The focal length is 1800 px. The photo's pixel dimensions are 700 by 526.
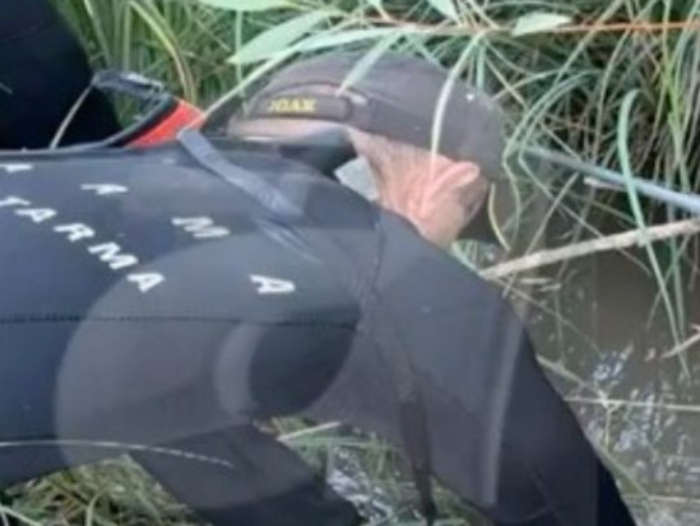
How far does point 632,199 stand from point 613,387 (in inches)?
8.5

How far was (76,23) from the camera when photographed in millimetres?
1768

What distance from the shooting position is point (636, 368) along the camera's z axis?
178cm

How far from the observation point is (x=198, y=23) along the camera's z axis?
1.70 metres

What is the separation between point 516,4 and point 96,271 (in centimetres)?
72

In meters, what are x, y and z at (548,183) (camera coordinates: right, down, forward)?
(0.18, -0.07, 1.60)

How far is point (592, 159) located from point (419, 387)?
0.64 meters

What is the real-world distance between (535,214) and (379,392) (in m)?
0.47

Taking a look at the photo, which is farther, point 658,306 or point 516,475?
point 658,306

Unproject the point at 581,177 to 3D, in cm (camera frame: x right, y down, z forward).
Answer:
(21, -8, 166)

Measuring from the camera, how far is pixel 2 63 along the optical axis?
164 centimetres

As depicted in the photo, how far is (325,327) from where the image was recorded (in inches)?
43.3

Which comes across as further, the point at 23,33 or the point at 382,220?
the point at 23,33

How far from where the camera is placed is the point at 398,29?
0.88m

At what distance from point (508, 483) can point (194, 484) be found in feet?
0.73

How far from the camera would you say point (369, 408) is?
45.5 inches

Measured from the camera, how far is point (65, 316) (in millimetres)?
1054

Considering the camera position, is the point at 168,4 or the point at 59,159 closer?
the point at 59,159

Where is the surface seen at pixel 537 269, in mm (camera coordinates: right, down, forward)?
(161, 6, 1551)

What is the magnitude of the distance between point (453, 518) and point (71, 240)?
14.4 inches

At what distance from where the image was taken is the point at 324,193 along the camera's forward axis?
1.15m
